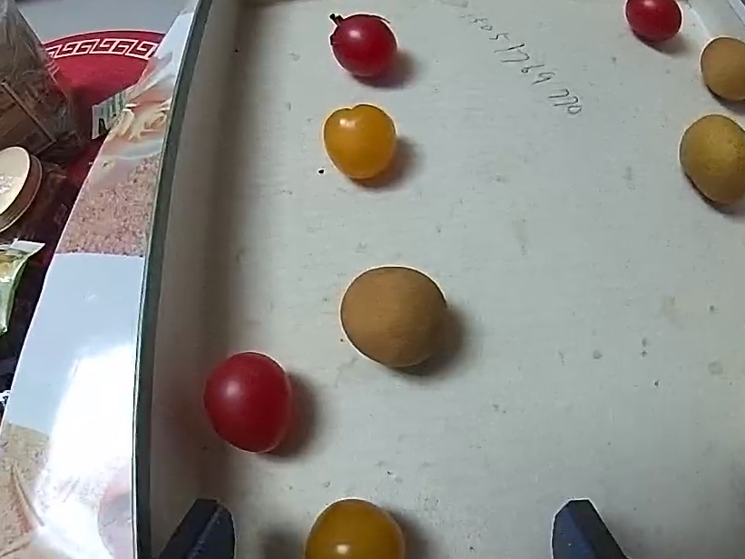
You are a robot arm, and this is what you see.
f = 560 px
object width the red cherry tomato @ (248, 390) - 21 millimetres
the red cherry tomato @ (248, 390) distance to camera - 127 millimetres
